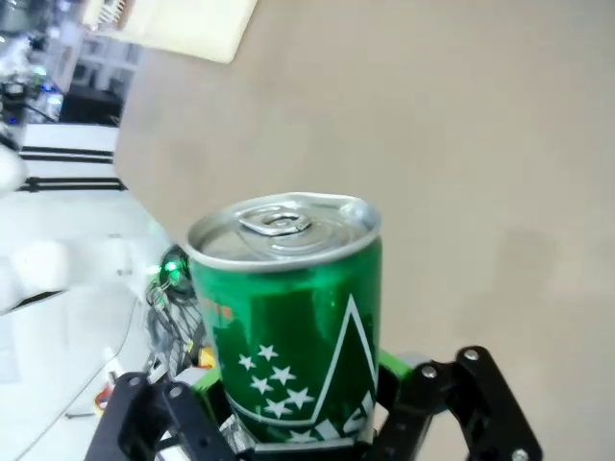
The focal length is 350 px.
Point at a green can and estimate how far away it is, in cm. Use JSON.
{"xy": [284, 266], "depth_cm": 8.2}
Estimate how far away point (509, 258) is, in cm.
28.8
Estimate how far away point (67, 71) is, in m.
2.224
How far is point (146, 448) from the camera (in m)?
0.091
